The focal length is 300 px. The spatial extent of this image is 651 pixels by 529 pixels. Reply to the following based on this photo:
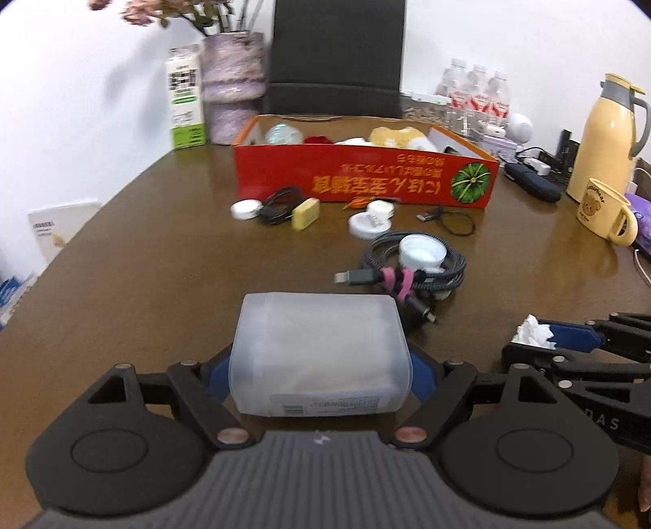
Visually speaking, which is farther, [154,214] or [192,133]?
[192,133]

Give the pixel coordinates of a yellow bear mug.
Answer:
(604, 212)

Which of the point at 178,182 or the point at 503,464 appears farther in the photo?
the point at 178,182

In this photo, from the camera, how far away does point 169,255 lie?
25.7 cm

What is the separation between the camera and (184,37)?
482 mm

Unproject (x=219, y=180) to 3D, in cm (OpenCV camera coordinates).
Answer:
(-14.8, -13.0, 39.9)

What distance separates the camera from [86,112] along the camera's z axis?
54.9 centimetres

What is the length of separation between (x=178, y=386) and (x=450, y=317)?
18.8cm

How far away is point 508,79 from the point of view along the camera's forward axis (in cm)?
53.8

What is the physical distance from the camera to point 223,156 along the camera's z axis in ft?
1.609

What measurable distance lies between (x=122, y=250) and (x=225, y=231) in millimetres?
113

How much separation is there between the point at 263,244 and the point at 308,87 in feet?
1.279

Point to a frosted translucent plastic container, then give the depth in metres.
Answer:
[320, 358], 0.123 metres

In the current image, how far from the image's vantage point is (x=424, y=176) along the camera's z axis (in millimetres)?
327

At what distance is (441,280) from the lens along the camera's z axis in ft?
0.699

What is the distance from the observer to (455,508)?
36mm

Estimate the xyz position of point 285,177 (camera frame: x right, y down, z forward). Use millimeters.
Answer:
(-41, -101, 315)

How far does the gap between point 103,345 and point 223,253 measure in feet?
0.435

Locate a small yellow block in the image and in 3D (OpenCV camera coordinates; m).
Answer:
(306, 213), at (-0.016, -0.056, 0.287)

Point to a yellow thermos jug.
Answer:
[606, 138]

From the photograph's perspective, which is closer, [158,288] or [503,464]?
[503,464]
